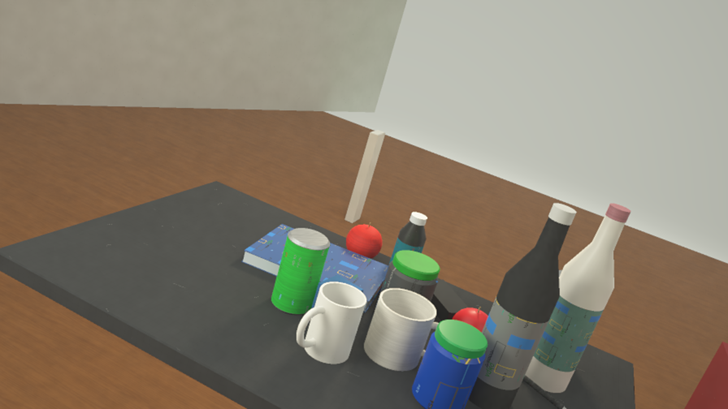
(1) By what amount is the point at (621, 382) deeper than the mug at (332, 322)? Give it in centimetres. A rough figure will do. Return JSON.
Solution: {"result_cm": 20}
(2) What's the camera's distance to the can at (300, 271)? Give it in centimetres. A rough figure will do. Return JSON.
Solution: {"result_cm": 90}
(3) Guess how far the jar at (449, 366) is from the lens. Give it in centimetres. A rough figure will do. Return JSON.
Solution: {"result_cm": 78}
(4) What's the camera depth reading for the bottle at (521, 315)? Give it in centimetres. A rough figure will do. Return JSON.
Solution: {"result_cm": 80}
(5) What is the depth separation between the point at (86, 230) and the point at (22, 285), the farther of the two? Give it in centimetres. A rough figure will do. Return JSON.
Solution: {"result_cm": 111}
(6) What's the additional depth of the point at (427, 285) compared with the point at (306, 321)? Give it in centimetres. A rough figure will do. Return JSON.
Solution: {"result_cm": 15}
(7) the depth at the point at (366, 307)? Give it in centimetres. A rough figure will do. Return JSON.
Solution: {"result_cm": 100}
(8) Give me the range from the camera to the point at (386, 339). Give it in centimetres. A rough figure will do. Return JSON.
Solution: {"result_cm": 86}
